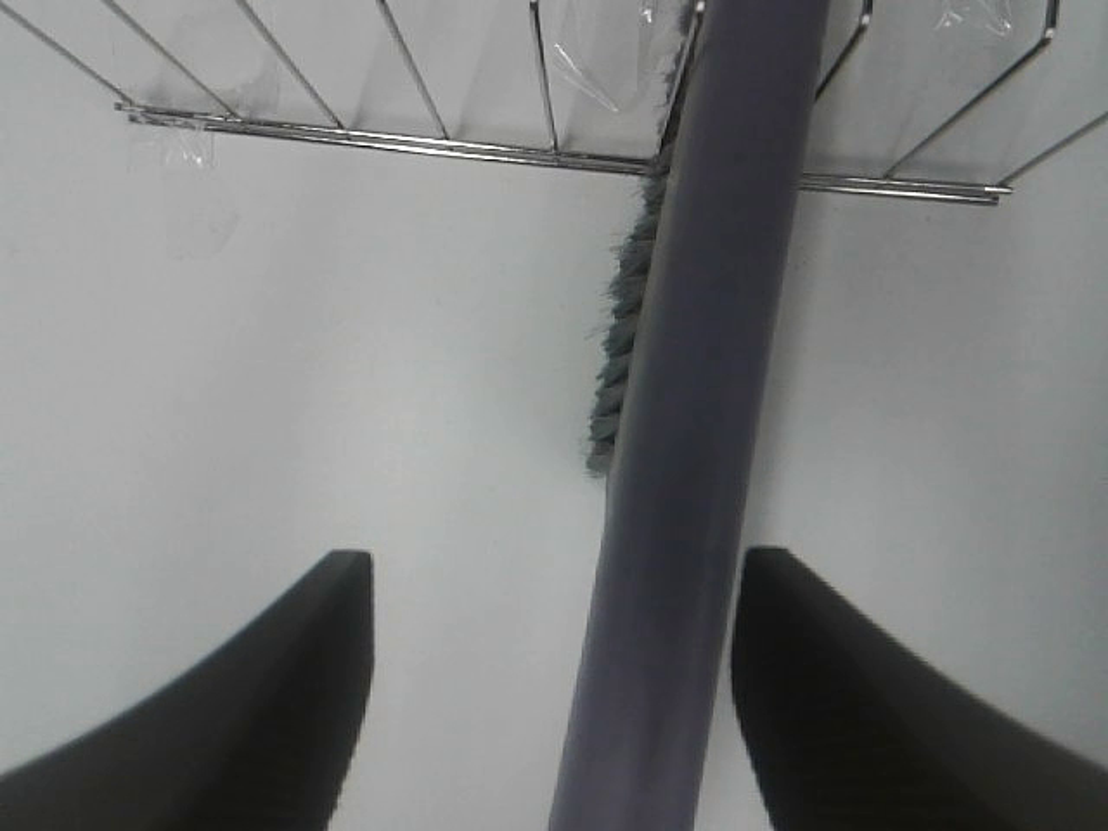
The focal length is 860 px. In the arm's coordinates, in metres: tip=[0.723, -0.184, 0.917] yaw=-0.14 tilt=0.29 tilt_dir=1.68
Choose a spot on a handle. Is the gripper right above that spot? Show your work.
Handle: pixel (710, 435)
Where the gripper would land: (580, 433)
Gap right in the picture: about 0.029 m
Gap up in the picture: about 0.015 m
Picture right, in the arm's axes = (cos(yaw), sin(yaw)) = (cos(-0.14), sin(-0.14)) = (0.990, -0.140)
Picture up, in the arm's axes = (-sin(yaw), cos(yaw)) = (0.140, 0.990)
Move = gap right * picture right + gap up * picture up = 0.029 * (0.990, -0.140) + 0.015 * (0.140, 0.990) = (0.031, 0.011) m
New position = tip + move = (0.723, -0.184) + (0.031, 0.011) = (0.754, -0.173) m
Distance to move = sqrt(0.031^2 + 0.011^2) = 0.033 m
Lined up (within 0.02 m)? 0.033 >= 0.02, so no
